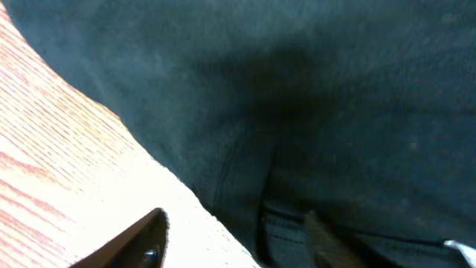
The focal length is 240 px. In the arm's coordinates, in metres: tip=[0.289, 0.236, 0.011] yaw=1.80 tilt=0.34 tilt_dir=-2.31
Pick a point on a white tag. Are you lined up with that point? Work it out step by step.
White tag: pixel (450, 243)
Where the gripper would land: (238, 213)
Offset right in the image ≈ 0.082 m
Offset up in the image ≈ -0.006 m
Image right, in the arm's axes = (cos(yaw), sin(yaw)) = (cos(1.80), sin(1.80)) = (-0.227, 0.974)
Image up, in the arm's axes = (-sin(yaw), cos(yaw)) = (-0.974, -0.227)
Move = offset right * image right + offset up * image up = 0.082 * (-0.227, 0.974) + (-0.006) * (-0.974, -0.227) = (-0.013, 0.081) m
Target = tip + move = (0.289, 0.236) + (-0.013, 0.081) = (0.276, 0.317) m
Distance to move = sqrt((-0.013)^2 + 0.081^2) = 0.082 m
Lined up (within 0.02 m)? 0.082 >= 0.02, so no
